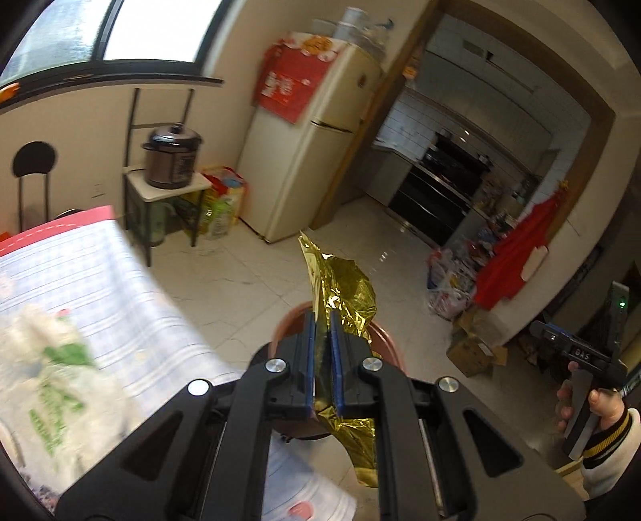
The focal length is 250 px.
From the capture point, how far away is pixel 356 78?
1106 millimetres

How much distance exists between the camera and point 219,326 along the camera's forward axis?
1.068m

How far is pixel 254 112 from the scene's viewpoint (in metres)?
1.485

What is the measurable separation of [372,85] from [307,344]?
1644mm

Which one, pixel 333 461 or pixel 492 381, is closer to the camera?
pixel 333 461

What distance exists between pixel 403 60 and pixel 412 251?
196.5 cm

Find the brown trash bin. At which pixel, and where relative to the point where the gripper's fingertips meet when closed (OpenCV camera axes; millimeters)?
(385, 341), offset (131, 138, 345)

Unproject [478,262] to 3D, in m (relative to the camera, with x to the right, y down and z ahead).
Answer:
(1.613, 0.055, 2.168)

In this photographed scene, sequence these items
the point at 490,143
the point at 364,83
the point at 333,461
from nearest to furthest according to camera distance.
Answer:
the point at 333,461 → the point at 364,83 → the point at 490,143

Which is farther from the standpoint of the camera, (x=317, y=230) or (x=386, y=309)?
(x=317, y=230)

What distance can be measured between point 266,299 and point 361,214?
1.786 metres

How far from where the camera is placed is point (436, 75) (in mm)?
2337

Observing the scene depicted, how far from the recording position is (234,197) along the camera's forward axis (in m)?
1.442

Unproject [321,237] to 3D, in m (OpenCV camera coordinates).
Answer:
(-0.002, -0.157, 2.026)

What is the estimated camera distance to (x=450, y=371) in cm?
146.8

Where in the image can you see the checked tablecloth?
(80, 281)

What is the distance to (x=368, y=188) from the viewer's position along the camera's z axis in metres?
3.148

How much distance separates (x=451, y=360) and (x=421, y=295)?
0.652 m

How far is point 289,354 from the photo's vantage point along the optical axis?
3.29 inches

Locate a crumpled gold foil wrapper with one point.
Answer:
[345, 297]
